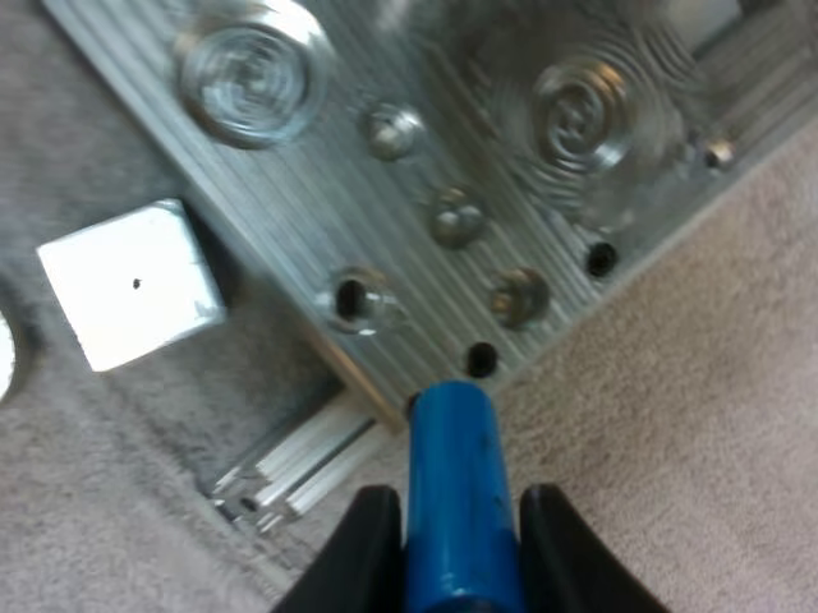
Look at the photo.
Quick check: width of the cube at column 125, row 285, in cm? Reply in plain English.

Probably around 4.2 centimeters.

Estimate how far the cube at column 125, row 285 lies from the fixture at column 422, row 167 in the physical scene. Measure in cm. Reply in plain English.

Looks like 9.3 centimeters.

